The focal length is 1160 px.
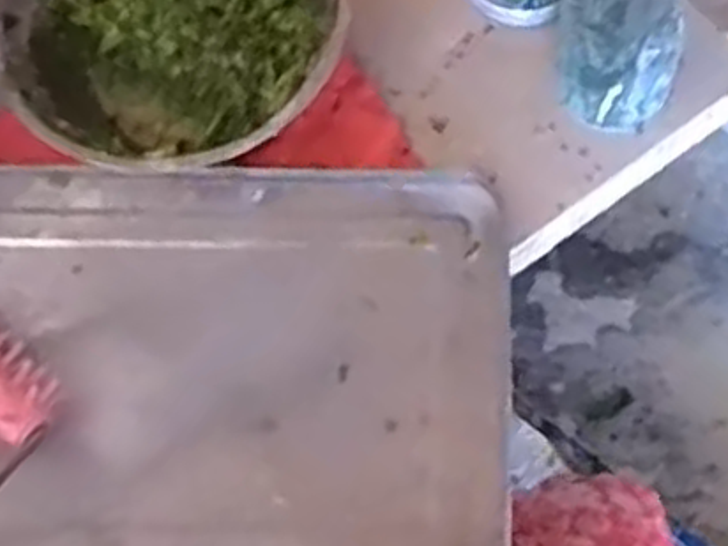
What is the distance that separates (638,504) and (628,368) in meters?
0.22

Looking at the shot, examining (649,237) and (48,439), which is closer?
(48,439)

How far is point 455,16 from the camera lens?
26.99 inches

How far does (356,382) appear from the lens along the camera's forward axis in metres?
0.60

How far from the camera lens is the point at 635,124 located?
63.9 cm

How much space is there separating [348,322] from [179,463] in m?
0.11

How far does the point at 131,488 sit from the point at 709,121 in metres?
0.38

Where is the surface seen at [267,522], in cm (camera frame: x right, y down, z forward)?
(-4.6, 12.2, 58.4)

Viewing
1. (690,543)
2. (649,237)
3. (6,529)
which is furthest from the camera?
(649,237)

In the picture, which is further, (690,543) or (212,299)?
(690,543)

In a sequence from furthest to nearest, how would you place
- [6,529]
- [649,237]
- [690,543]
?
[649,237] > [690,543] > [6,529]

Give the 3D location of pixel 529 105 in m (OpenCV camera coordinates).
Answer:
(0.094, -0.096, 0.651)

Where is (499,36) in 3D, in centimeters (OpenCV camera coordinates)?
(8.0, -14.0, 67.3)

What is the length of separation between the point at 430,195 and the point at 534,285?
0.935 ft

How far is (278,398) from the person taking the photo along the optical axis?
1.998ft

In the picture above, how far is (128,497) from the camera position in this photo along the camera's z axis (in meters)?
0.60

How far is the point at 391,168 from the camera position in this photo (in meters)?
0.65

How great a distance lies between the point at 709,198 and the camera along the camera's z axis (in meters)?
0.92

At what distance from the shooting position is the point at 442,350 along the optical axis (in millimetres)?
606

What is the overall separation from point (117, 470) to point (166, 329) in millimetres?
77

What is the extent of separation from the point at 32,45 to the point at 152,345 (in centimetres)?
18.7

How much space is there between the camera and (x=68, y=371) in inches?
24.78

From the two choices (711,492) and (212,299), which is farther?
(711,492)
